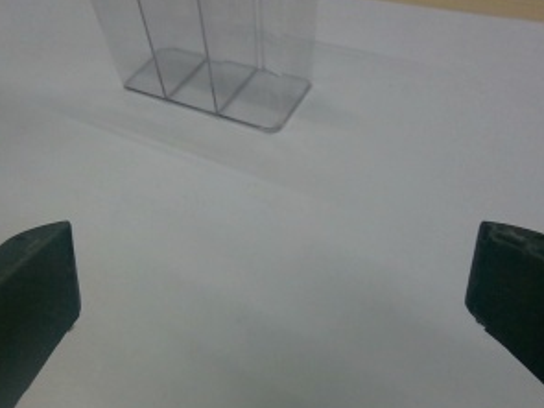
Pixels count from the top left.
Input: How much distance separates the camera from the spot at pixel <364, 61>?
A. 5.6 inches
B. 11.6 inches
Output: B
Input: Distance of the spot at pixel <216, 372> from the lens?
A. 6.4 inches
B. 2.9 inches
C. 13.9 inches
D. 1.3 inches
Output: A
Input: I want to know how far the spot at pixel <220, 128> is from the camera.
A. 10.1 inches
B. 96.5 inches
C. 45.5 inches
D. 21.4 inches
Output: A
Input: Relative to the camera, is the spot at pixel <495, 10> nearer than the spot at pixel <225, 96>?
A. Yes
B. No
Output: B
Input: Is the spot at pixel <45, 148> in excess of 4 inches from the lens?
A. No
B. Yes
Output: B
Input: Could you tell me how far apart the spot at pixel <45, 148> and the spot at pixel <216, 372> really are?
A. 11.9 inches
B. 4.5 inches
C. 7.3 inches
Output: C
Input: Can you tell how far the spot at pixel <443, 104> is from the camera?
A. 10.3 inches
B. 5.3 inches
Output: A
